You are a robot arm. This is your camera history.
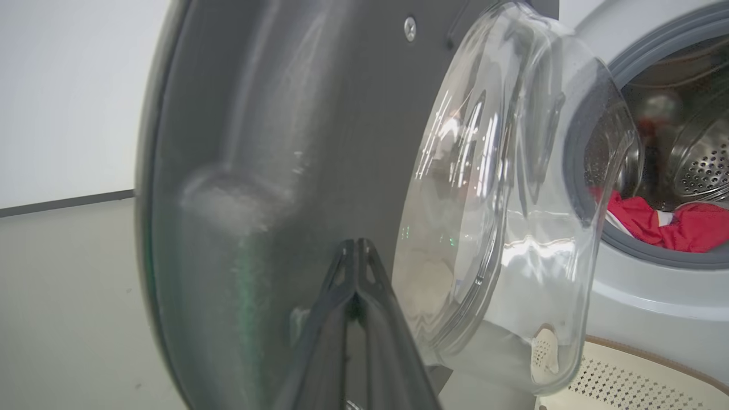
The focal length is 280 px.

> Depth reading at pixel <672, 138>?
56.0 centimetres
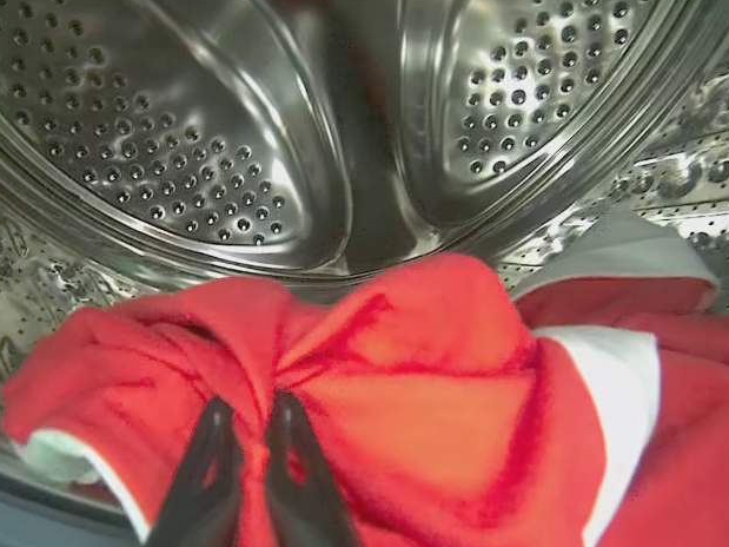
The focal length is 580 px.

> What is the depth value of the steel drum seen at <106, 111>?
36.2 centimetres
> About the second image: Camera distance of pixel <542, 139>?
42.1 centimetres
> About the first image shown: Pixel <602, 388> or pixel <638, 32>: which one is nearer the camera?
pixel <638, 32>
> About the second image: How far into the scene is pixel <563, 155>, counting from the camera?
42.6 centimetres
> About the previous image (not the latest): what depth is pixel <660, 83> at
53.6 centimetres
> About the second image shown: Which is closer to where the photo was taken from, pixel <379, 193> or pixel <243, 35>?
pixel <243, 35>
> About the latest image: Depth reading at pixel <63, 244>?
37.5 centimetres
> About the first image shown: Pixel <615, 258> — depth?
42.8 centimetres
